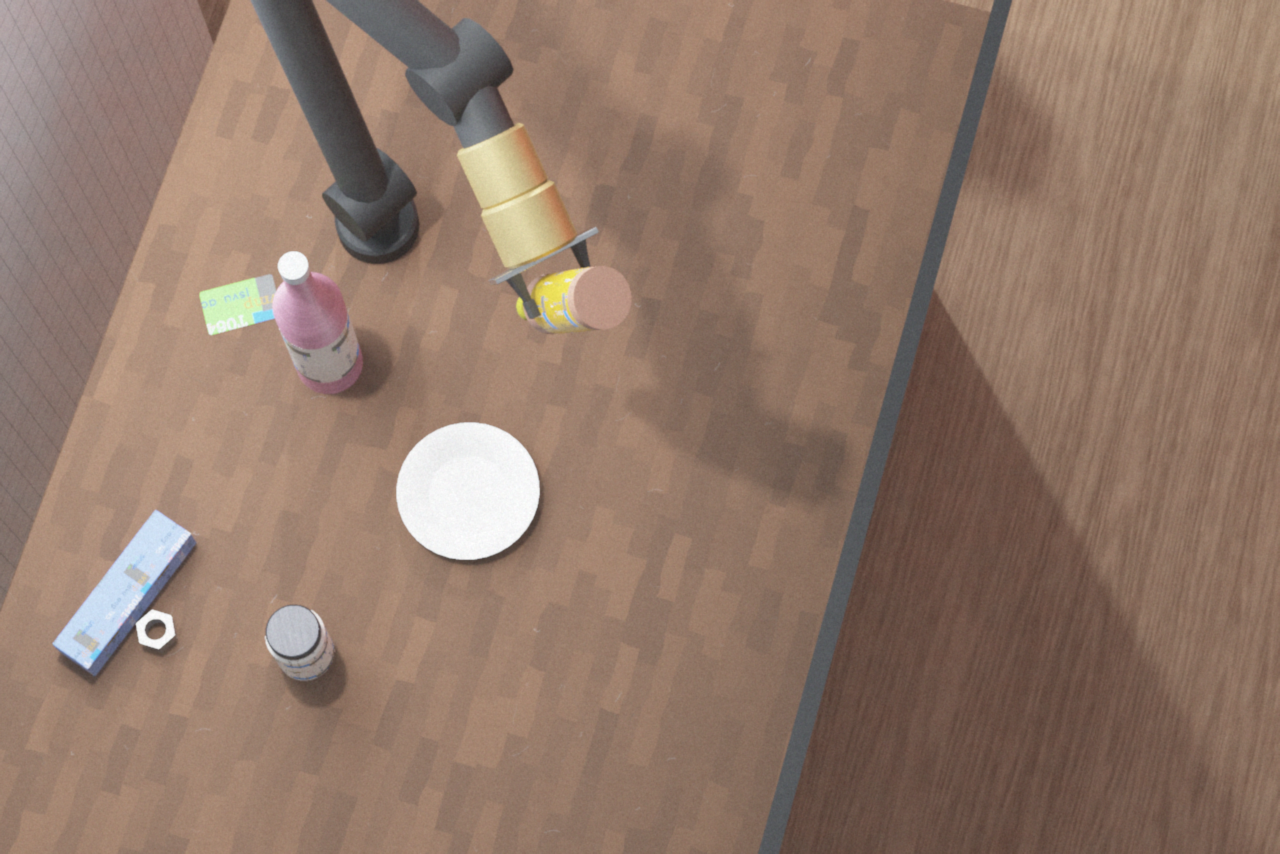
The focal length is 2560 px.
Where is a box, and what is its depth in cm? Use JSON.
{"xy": [124, 593], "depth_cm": 280.5}
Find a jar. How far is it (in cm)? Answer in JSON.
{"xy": [299, 642], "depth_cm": 271.5}
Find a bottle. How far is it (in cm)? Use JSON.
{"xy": [316, 327], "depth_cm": 272.8}
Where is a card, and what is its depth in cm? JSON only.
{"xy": [239, 304], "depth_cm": 294.8}
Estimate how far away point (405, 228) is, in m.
2.939
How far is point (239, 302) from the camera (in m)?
2.949
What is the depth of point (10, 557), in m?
3.568
